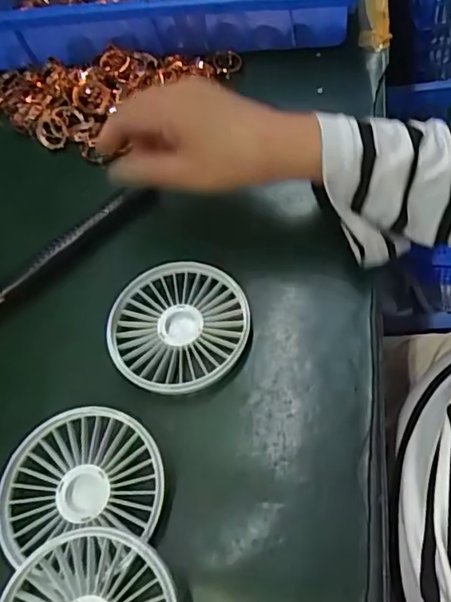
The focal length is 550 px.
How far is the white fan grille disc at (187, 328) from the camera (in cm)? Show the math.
Opposite edges: (106, 328), (251, 327)
Real size ≈ 9.5 cm
Size in pixels = √((251 − 106)² + (328 − 327)²) = 145 px
Distance = focal length × real size ÷ size in pixels = 550 × 9.5 ÷ 145 = 36.0 cm
